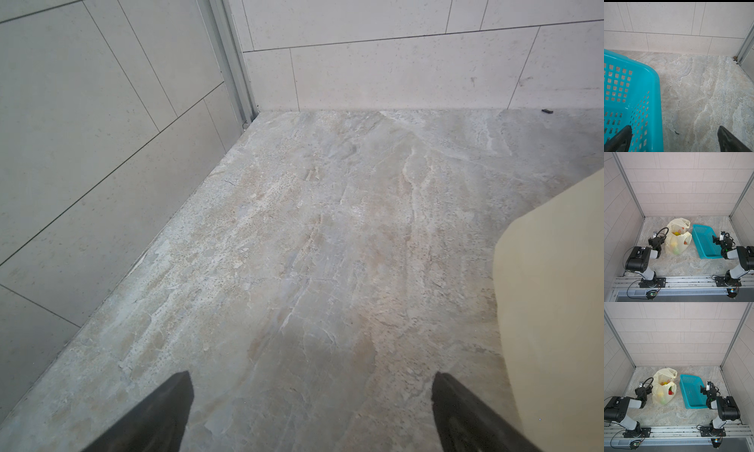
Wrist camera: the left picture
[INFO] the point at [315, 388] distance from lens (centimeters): 15
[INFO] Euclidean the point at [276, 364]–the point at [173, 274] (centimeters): 13
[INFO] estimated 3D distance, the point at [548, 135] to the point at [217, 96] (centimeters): 41
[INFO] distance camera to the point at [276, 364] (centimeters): 16
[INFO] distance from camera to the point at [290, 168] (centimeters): 30
